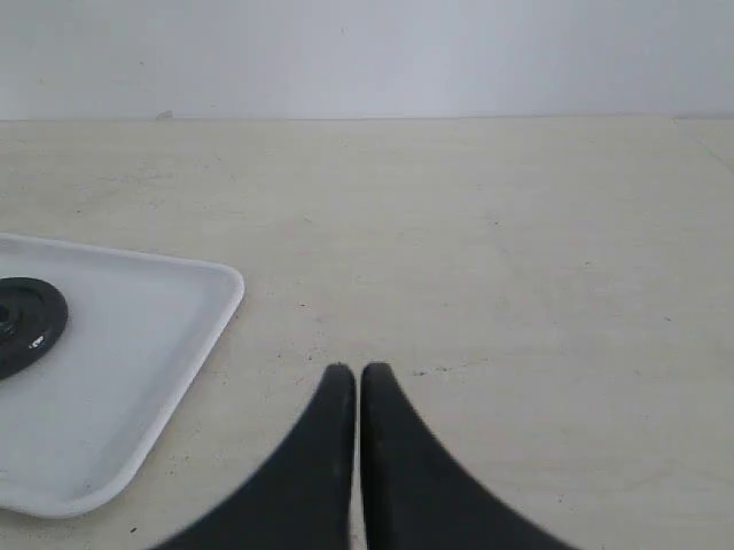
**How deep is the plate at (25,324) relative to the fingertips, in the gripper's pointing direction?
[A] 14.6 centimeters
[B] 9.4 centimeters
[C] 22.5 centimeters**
[C]

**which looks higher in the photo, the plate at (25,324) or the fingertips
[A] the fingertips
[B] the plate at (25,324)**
[B]

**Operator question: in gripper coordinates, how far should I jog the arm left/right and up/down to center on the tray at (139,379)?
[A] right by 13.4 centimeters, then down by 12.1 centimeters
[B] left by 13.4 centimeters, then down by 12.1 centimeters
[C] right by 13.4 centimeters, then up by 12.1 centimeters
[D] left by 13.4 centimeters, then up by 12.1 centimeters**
[B]

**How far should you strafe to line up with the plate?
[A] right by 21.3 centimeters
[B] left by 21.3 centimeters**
[B]

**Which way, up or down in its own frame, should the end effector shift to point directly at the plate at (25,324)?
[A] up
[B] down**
[B]

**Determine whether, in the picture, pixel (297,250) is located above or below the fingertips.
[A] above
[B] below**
[A]

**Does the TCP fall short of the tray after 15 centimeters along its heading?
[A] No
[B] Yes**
[B]

